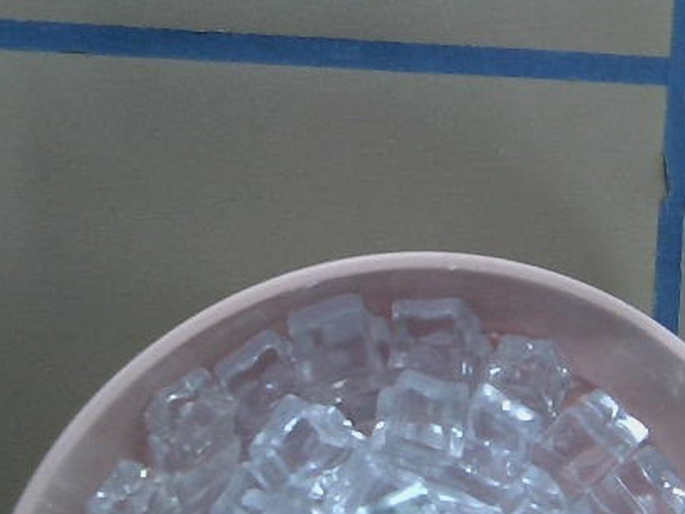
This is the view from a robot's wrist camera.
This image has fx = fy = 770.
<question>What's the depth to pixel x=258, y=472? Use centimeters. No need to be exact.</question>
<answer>It's roughly 22cm from the lens.</answer>
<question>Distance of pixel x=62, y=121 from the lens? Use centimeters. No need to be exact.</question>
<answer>Its depth is about 26cm.</answer>
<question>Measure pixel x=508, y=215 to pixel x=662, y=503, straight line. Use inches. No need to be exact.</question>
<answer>Straight line: 4in.</answer>
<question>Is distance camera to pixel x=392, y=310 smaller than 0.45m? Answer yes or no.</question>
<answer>yes</answer>
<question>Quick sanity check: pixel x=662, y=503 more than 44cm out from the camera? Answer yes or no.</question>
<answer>no</answer>
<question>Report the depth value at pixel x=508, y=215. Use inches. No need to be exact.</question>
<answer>Its depth is about 11in.</answer>
